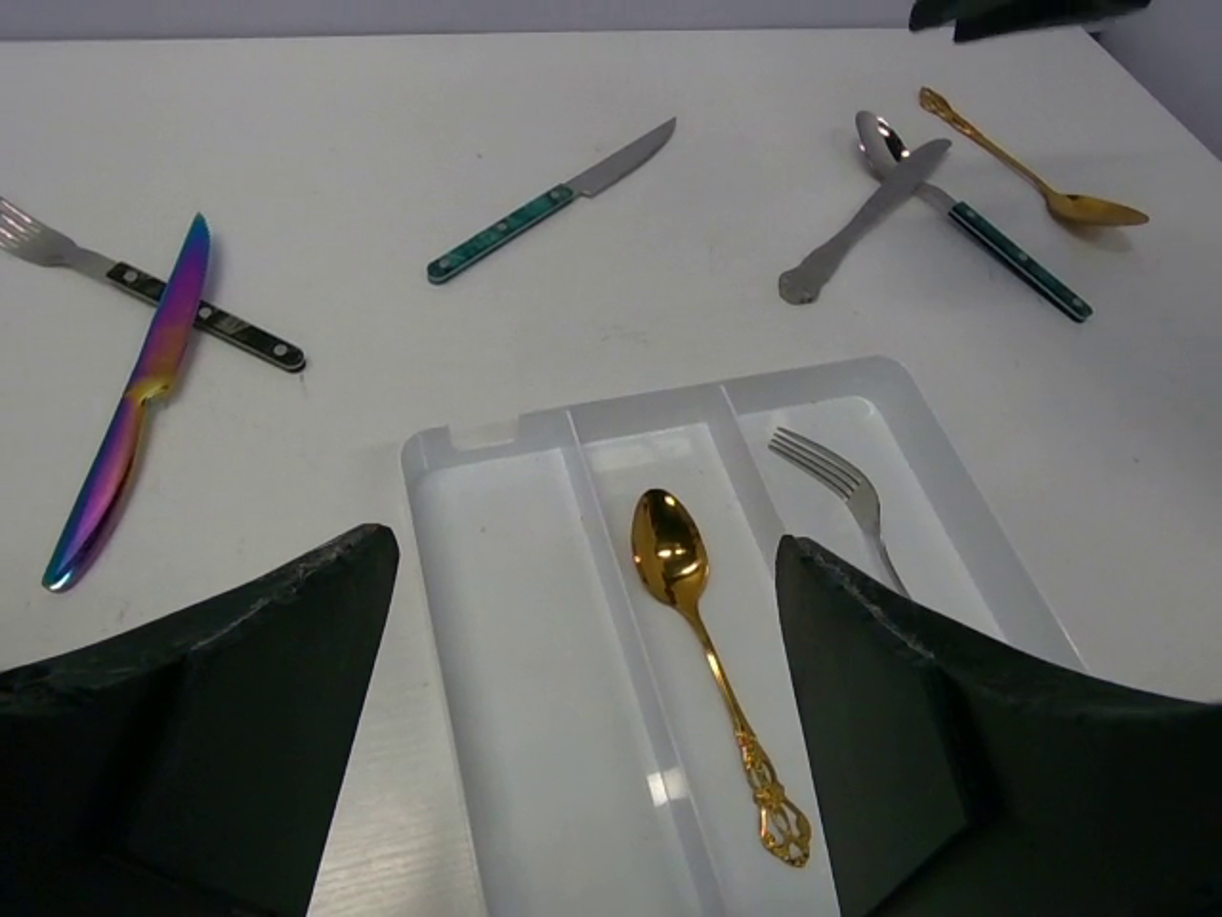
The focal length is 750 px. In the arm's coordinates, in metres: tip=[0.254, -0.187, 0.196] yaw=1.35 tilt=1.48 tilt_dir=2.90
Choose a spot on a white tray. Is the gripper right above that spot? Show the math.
White tray: pixel (608, 797)
Spot straight below the gripper: (520, 759)
Gap right in the picture ≈ 0.036 m
Gap up in the picture ≈ -0.013 m
Picture right, in the arm's axes = (cos(yaw), sin(yaw)) = (cos(1.35), sin(1.35)) = (0.219, 0.976)
Picture up, in the arm's axes = (-sin(yaw), cos(yaw)) = (-0.976, 0.219)
Move = gap right × picture right + gap up × picture up = 0.036 × (0.219, 0.976) + (-0.013) × (-0.976, 0.219) = (0.021, 0.032) m
New position = tip + move = (0.254, -0.187) + (0.021, 0.032) = (0.275, -0.155) m
Length of the move = √(0.021² + 0.032²) = 0.038 m
Lined up (within 0.02 m)? 0.038 ≥ 0.02, so no
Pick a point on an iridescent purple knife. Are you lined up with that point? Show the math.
Iridescent purple knife: pixel (96, 514)
Spot straight below the gripper: (520, 759)
Gap right in the picture ≈ -0.190 m
Gap up in the picture ≈ 0.092 m
Picture right, in the arm's axes = (cos(yaw), sin(yaw)) = (cos(1.35), sin(1.35)) = (0.219, 0.976)
Picture up, in the arm's axes = (-sin(yaw), cos(yaw)) = (-0.976, 0.219)
Move = gap right × picture right + gap up × picture up = -0.190 × (0.219, 0.976) + 0.092 × (-0.976, 0.219) = (-0.131, -0.165) m
New position = tip + move = (0.254, -0.187) + (-0.131, -0.165) = (0.123, -0.352) m
Length of the move = √((-0.131)² + (-0.165)²) = 0.211 m
Lined up (within 0.02 m)? 0.211 ≥ 0.02, so no
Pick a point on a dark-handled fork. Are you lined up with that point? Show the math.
Dark-handled fork: pixel (27, 237)
Spot straight below the gripper: (520, 759)
Gap right in the picture ≈ -0.283 m
Gap up in the picture ≈ 0.253 m
Picture right, in the arm's axes = (cos(yaw), sin(yaw)) = (cos(1.35), sin(1.35)) = (0.219, 0.976)
Picture up, in the arm's axes = (-sin(yaw), cos(yaw)) = (-0.976, 0.219)
Move = gap right × picture right + gap up × picture up = -0.283 × (0.219, 0.976) + 0.253 × (-0.976, 0.219) = (-0.309, -0.221) m
New position = tip + move = (0.254, -0.187) + (-0.309, -0.221) = (-0.055, -0.408) m
Length of the move = √((-0.309)² + (-0.221)²) = 0.380 m
Lined up (within 0.02 m)? 0.380 ≥ 0.02, so no
